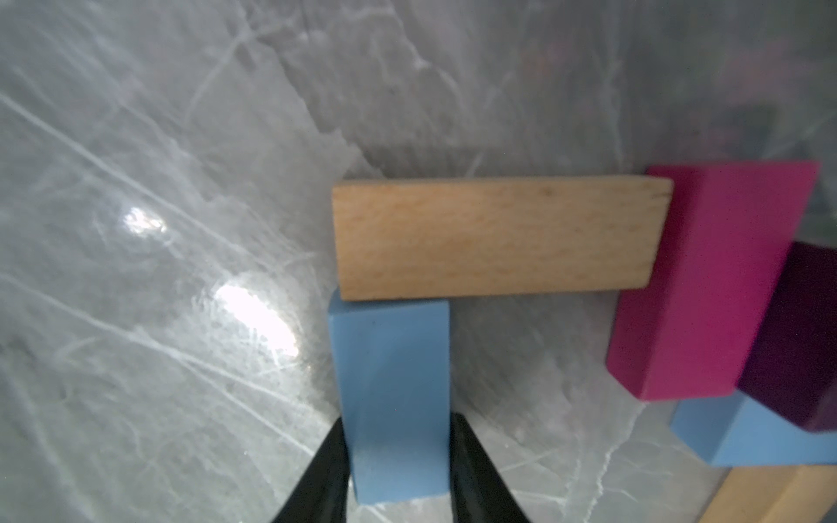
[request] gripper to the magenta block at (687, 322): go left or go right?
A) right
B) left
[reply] A
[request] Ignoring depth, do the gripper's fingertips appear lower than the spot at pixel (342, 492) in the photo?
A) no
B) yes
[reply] A
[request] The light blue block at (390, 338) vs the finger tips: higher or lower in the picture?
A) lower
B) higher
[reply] B
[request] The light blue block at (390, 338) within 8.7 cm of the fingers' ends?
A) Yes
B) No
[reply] A
